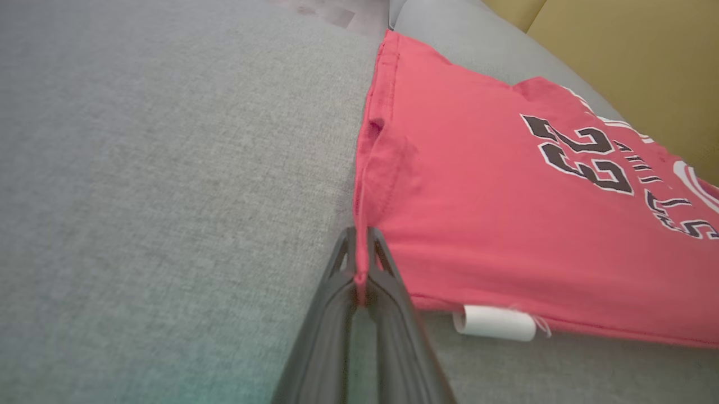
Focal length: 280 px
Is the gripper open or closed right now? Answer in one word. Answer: Closed
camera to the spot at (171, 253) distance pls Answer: Roughly 96 millimetres.
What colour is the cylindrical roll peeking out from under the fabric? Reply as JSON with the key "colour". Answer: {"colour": "white"}
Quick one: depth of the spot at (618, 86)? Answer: The depth is 752 millimetres.
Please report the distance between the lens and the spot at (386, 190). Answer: About 133 millimetres from the camera.
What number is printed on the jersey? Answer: The jersey has the number 23 printed on it in dark digits with a white outline.
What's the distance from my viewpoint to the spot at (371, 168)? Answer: Its depth is about 133 millimetres.
